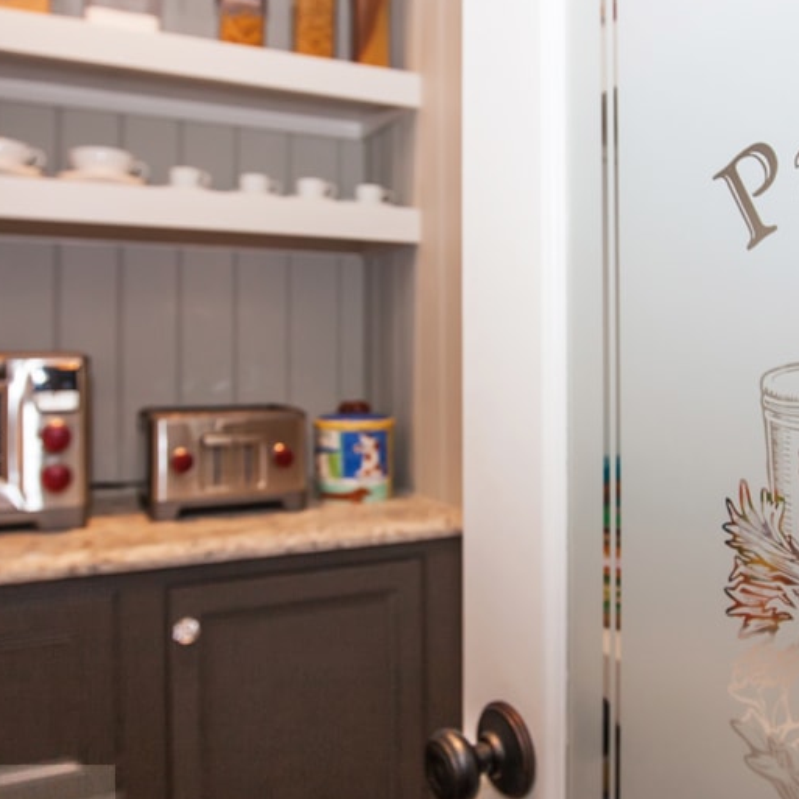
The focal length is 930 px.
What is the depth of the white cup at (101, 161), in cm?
173.8
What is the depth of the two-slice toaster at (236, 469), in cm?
181.5
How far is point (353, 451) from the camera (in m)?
2.04
